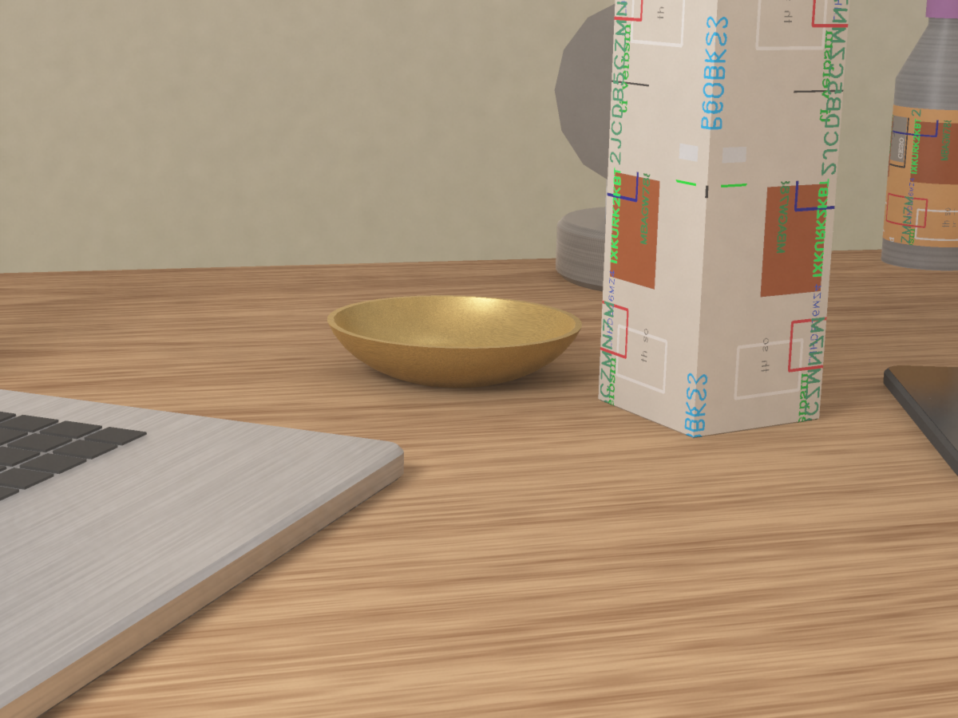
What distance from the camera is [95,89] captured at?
10.535 ft

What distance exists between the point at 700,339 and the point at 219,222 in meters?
2.813

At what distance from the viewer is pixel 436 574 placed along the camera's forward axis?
51.4 cm

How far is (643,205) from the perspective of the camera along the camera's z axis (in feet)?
2.239

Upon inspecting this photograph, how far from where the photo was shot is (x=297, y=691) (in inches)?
16.90

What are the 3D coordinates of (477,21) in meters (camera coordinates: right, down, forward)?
(-0.003, -0.721, 3.581)

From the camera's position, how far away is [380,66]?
137.49 inches

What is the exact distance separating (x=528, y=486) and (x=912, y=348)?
1.032 feet

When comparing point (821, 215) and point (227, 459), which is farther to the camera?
point (821, 215)

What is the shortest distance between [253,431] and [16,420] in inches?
3.48

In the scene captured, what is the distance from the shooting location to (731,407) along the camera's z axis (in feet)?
2.216

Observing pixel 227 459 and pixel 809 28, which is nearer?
pixel 227 459

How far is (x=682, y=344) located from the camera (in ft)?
2.193

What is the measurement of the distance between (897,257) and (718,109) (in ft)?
1.543

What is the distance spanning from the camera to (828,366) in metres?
0.798

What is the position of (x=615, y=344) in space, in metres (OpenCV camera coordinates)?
(0.058, -0.006, 0.709)

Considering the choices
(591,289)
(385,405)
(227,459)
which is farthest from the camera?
(591,289)

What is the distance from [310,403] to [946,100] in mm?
521

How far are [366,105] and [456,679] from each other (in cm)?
312.6

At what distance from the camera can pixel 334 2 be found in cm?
341.2

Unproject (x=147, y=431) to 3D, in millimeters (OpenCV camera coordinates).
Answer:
(-122, 27, 616)

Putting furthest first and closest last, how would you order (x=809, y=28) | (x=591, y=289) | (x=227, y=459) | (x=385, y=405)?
(x=591, y=289)
(x=385, y=405)
(x=809, y=28)
(x=227, y=459)

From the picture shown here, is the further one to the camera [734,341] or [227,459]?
[734,341]
